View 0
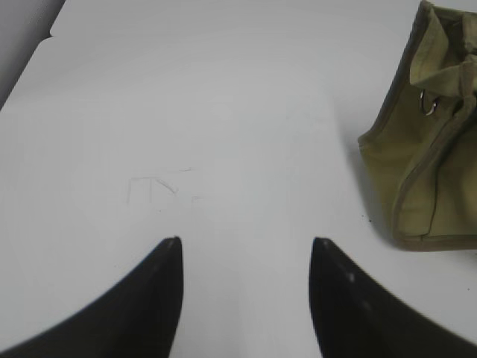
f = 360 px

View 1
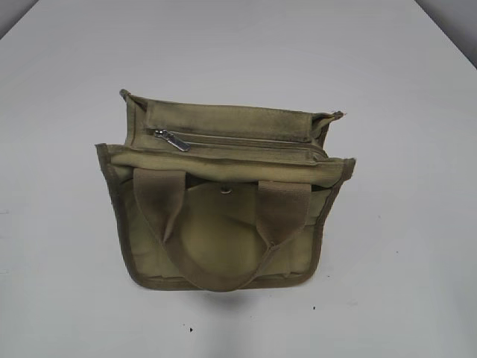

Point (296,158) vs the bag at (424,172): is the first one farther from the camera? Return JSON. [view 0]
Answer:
{"value": true}
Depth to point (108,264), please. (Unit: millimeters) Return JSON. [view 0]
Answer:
{"value_mm": 261}
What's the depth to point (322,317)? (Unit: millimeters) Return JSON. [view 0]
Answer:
{"value_mm": 103}
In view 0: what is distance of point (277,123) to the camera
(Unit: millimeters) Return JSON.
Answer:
{"value_mm": 361}
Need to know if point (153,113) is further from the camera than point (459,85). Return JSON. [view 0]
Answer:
{"value": true}
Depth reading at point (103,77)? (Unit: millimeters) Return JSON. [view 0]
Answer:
{"value_mm": 407}
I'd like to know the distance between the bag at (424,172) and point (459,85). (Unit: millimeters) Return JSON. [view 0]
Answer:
{"value_mm": 57}
